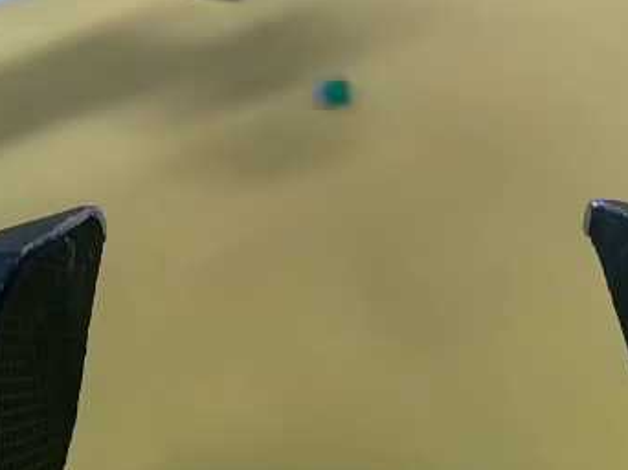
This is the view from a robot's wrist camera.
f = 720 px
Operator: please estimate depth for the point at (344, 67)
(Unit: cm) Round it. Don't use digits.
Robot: Thirty-eight centimetres.
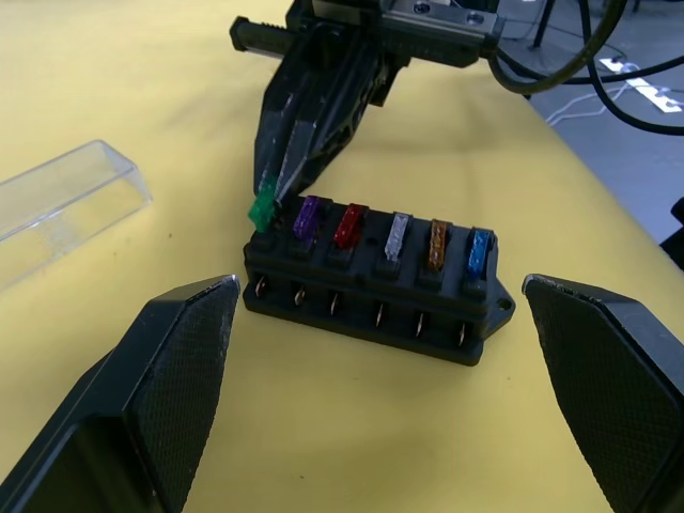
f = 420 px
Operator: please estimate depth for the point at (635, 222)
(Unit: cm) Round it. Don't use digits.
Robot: Twenty centimetres.
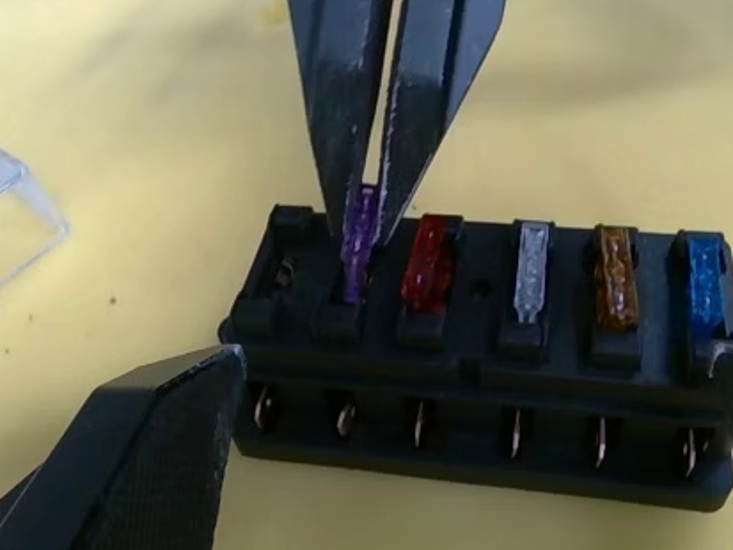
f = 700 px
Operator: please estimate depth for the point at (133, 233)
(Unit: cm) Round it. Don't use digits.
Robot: Eighteen centimetres.
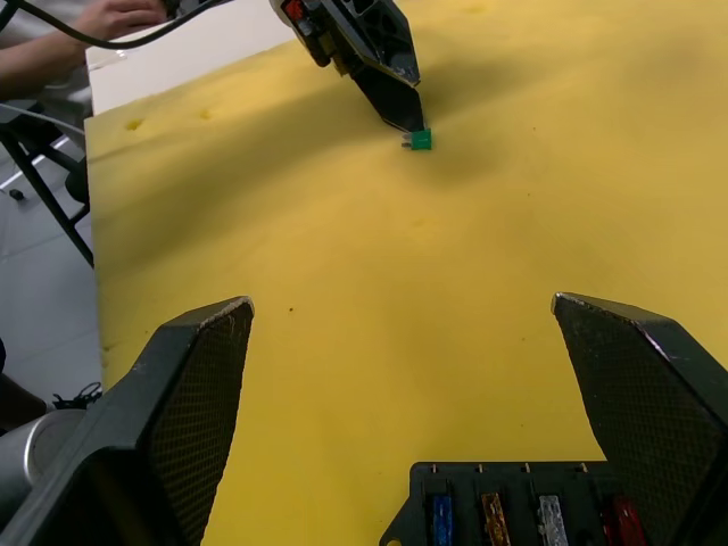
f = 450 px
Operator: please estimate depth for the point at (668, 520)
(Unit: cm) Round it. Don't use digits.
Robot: Seven centimetres.
